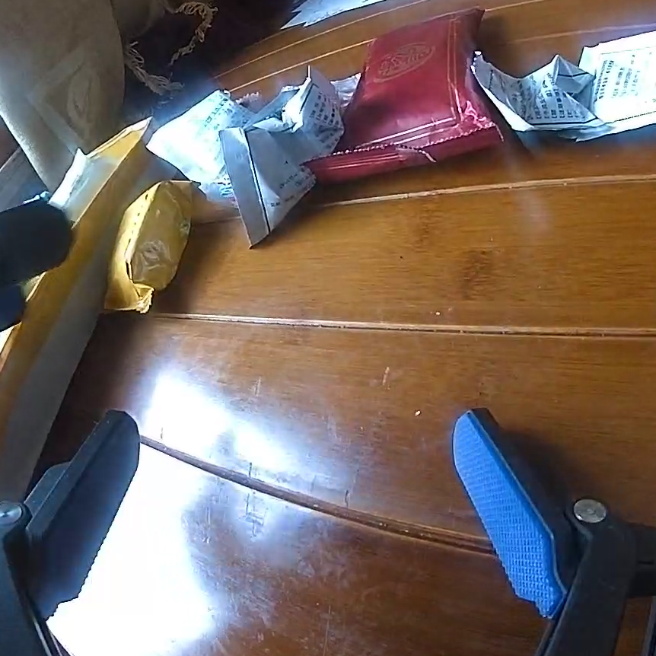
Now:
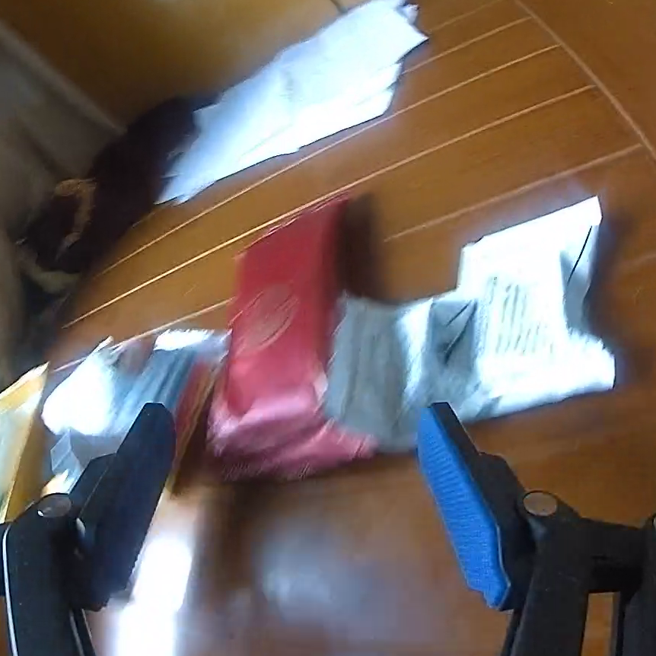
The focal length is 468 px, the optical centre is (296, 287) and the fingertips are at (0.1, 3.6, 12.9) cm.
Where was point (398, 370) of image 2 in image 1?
[525, 100]
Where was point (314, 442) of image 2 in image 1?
[447, 128]
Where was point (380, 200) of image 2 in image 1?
[508, 21]
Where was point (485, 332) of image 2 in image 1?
[602, 88]
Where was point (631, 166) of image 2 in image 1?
out of view
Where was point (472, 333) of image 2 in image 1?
[591, 90]
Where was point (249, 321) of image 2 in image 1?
[385, 62]
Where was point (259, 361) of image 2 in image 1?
[395, 81]
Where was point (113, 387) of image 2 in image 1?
[229, 118]
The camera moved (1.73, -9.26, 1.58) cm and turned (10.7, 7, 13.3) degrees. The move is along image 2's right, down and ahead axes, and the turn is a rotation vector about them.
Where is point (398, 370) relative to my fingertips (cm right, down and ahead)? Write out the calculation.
Same point in image 1: (525, 100)
Lens distortion: too large to triangulate
Depth by eye ≈ 16.5 cm
Right of the camera = (x - centre x) · depth / focal length = (398 - 296) · 16.5 / 468 = 3.6 cm
Down from the camera = (y - centre y) · depth / focal length = (370 - 287) · 16.5 / 468 = 2.9 cm
From the fingertips = (right, down, depth) - fingertips = (3.6, 2.9, 16.5) - (0.1, 3.6, 12.9) = (3.5, -0.7, 3.6) cm
Between the fingers? no
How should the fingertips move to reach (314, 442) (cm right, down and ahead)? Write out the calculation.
Same point in image 1: (447, 128)
Lens distortion: significant, but it mostly cancels in the depth
Corrected for the turn = (447, 128) rotated by (-10.7, -7, -13.3) degrees = (353, 201)
Shift in y = 201 - 442 = -241 px
Pixels from centre = 201 - 287 = -86 px
Depth = (focal length · move down - pixels from centre · move ahead) / shift = (468 · (-9.26) - (-86) · 1.58) / (-241) = (-4333.68 - (-135.88)) / (-241) = -4197.8 / (-241) = 17.4 cm
Right of the camera ≈ 0.7 cm
Down from the camera ≈ 6.0 cm
From the fingertips = (right, down, depth) - fingertips = (0.7, 6.0, 17.4) - (0.1, 3.6, 12.9) = (0.6, 2.4, 4.5) cm
Between the fingers? no
